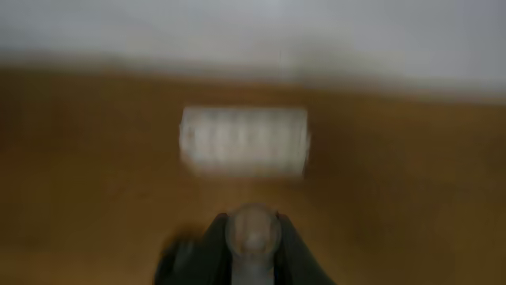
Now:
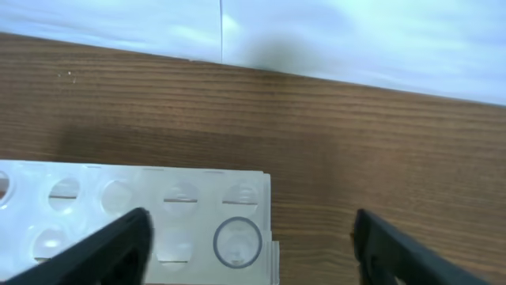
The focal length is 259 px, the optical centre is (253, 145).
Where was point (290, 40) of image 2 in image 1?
[316, 77]
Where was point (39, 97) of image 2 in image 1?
[193, 111]
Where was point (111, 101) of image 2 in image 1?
[226, 112]
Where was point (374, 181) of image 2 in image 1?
[363, 148]
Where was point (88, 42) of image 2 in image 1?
[212, 83]
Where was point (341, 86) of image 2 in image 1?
[347, 98]
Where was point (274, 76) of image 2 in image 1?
[309, 95]
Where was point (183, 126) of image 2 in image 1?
hidden
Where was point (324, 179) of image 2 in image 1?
[336, 147]
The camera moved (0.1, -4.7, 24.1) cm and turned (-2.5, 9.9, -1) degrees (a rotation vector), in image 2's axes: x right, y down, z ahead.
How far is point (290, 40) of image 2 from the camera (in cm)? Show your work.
In image 1: (316, 77)
Lens distortion: small
With the camera's turn undone = (316, 77) rotated by (2.5, -9.9, 1) degrees = (272, 67)
Disparity in y = 67 - 40 = 27 px
Pixels from centre = 67 - 145 = -78 px
Depth = (focal length × move down - pixels from centre × move ahead) / disparity = (259 × (-4.7) - (-78) × 24.1) / 27 = (-1217.3 - (-1879.8)) / 27 = 662.5 / 27 = 24.5 cm
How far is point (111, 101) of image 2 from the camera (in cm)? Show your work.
In image 1: (226, 112)
Lens distortion: small
With the camera's turn undone = (226, 112) rotated by (2.5, -9.9, 1) degrees = (180, 98)
Disparity in x = 180 - 111 = 69 px
Pixels from centre = 180 - 253 = -73 px
Depth = (focal length × move right - pixels from centre × move ahead) / disparity = (259 × 0.1 - (-73) × 24.1) / 69 = (25.9 - (-1759.3)) / 69 = 1785.2 / 69 = 25.9 cm
